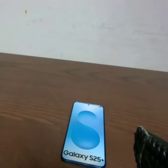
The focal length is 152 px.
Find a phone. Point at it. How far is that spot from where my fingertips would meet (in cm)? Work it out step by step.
Where the fingertips would meet: pixel (63, 137), depth ~ 9.5 cm
Phone: pixel (86, 133), depth ~ 29.7 cm
Ahead = object depth - fingertip depth = 29.7 - 9.5 = 20.2 cm
Right of the fingertips ~ 4.4 cm
Down from the fingertips ~ 6.2 cm
Total distance = sqrt(ahead**2 + right**2 + down**2) = sqrt(20.2**2 + 4.4**2 + 6.2**2) = 21.6 cm
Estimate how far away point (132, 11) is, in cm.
50.3
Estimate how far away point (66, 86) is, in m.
0.451
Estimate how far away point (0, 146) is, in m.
0.266
